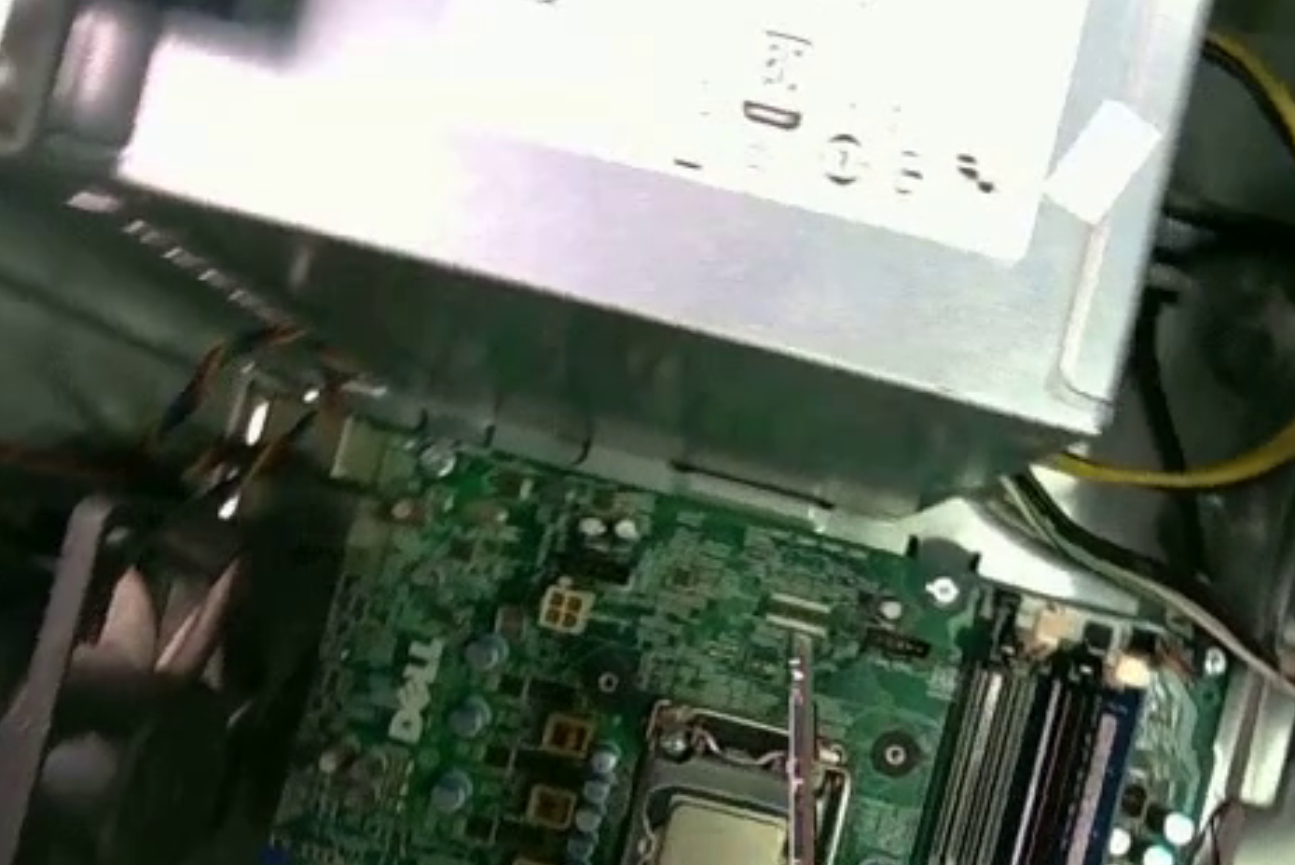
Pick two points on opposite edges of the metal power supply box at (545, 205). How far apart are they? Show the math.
Physical size ≈ 14.0 cm
Edge pixels: (110, 205), (1156, 205)
Apparent size = 1156 - 110 = 1046 px
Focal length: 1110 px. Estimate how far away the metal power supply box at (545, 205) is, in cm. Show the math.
Distance from the camera = focal length · physical size / apparent size = 1110 · 14.0 / 1046 = 14.9 cm
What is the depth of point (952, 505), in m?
0.29
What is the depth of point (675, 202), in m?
0.14
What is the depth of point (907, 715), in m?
0.28
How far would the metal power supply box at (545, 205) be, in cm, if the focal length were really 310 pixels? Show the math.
Distance from the camera = focal length · physical size / apparent size = 310 · 14.0 / 1046 = 4.1 cm
